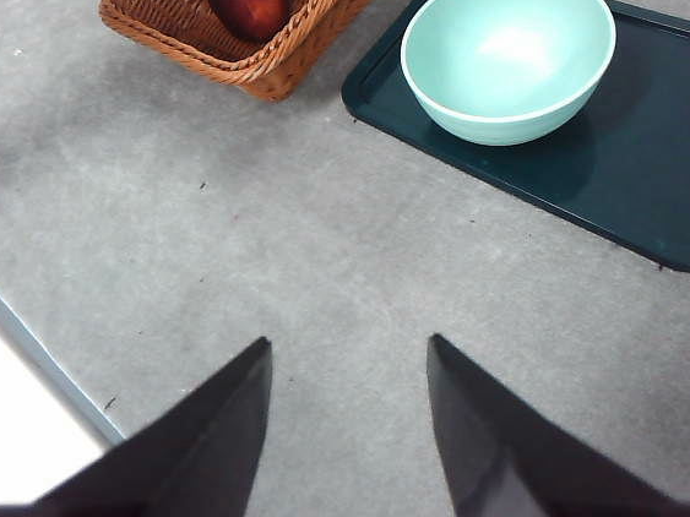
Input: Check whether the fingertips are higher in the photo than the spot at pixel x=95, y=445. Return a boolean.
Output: true
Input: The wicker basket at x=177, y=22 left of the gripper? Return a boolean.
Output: true
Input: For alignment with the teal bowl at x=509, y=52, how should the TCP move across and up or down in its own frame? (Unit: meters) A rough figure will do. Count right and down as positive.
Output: (0.11, -0.04)
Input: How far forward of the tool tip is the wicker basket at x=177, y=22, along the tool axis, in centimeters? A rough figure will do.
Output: 41
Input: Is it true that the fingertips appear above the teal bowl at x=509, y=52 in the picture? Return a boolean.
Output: false
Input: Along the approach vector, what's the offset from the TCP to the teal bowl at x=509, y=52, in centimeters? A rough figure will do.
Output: 28
